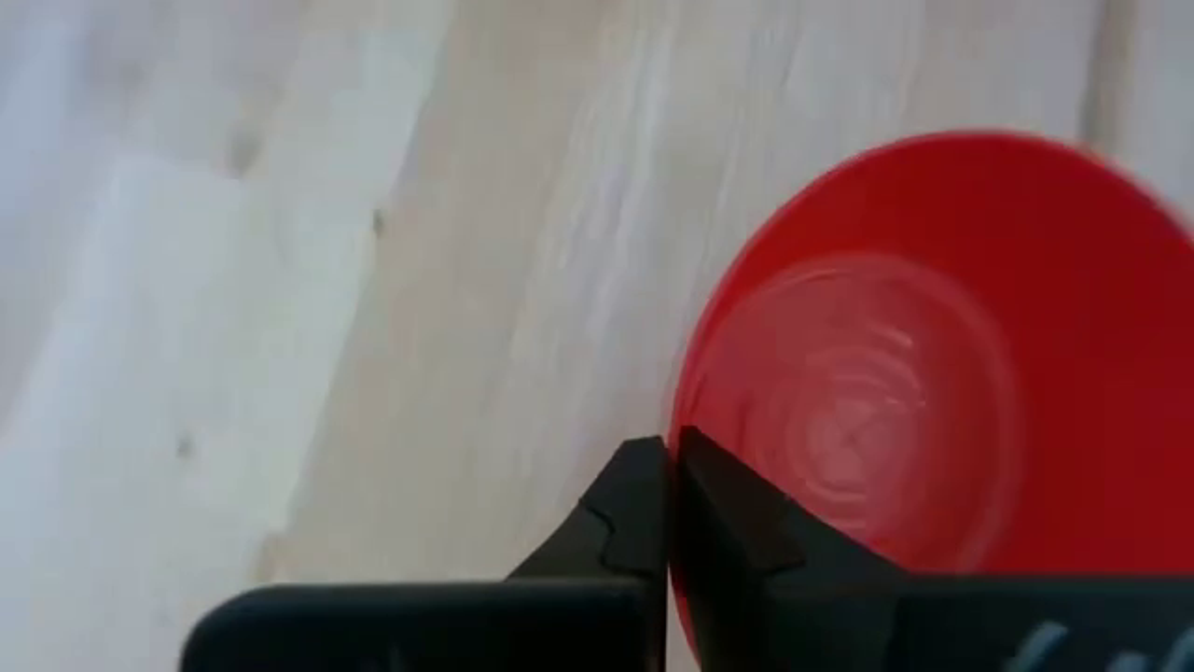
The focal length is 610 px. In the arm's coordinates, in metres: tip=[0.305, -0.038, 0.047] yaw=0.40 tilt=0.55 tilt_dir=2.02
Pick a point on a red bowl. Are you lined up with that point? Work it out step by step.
Red bowl: pixel (913, 376)
Spot straight below the gripper: (646, 454)
Offset right in the image ≈ 0.058 m
Offset up in the image ≈ 0.016 m
Image right, in the arm's axes = (cos(yaw), sin(yaw)) = (cos(0.40), sin(0.40)) = (0.921, 0.389)
Image up, in the arm's axes = (-sin(yaw), cos(yaw)) = (-0.389, 0.921)
Move = offset right · image right + offset up · image up = 0.058 · (0.921, 0.389) + 0.016 · (-0.389, 0.921) = (0.047, 0.037) m
Goal = tip + move = (0.305, -0.038) + (0.047, 0.037) = (0.352, -0.001) m
Distance to move = √(0.047² + 0.037²) = 0.060 m
Lined up (within 0.02 m)? 0.060 ≥ 0.02, so no
